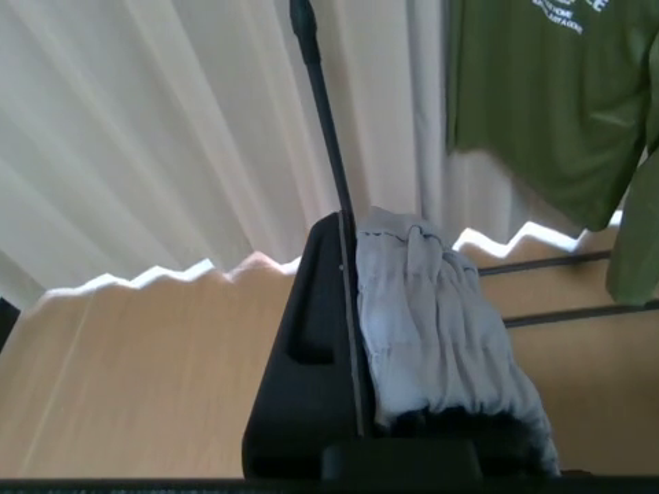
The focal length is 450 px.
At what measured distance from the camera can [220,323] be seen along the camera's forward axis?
4.687 feet

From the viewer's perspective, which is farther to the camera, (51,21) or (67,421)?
(67,421)

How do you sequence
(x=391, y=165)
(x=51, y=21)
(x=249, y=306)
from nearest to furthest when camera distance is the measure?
1. (x=51, y=21)
2. (x=391, y=165)
3. (x=249, y=306)

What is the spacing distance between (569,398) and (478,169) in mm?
604

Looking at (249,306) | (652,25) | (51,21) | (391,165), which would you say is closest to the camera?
(652,25)

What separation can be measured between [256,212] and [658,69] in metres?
0.955

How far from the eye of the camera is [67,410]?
4.507ft

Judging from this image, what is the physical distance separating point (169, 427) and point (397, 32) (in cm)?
117.9

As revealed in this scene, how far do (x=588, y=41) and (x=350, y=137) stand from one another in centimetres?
52.3

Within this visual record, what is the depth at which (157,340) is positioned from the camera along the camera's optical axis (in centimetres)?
143.6

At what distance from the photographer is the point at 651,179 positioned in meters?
0.659

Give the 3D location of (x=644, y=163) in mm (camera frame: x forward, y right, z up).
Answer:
(672, 476, 125)

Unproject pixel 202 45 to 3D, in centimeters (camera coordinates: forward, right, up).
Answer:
(87.5, -25.0, 39.8)

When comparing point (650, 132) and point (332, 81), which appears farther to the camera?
point (332, 81)

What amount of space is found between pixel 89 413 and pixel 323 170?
103.5 centimetres

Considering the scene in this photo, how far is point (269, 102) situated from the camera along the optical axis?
0.984m

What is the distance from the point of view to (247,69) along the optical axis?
3.020 feet

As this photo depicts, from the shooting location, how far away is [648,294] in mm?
783

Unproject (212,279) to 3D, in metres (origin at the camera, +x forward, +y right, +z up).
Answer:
(1.532, -0.402, -0.111)

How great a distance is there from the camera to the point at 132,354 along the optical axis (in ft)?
4.692

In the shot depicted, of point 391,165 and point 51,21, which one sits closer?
point 51,21

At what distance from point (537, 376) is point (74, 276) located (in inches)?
58.94

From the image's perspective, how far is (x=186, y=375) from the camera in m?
1.353
